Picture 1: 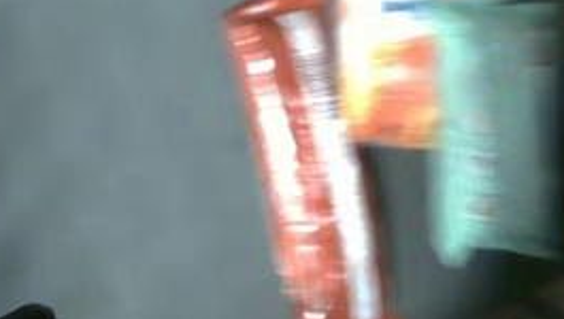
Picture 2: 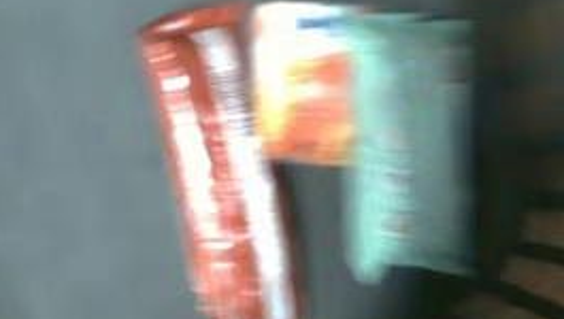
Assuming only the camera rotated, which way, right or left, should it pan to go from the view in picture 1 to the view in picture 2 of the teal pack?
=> Right.
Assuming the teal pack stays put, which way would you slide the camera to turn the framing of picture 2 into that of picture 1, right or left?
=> Left.
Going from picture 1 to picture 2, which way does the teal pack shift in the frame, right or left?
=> Left.
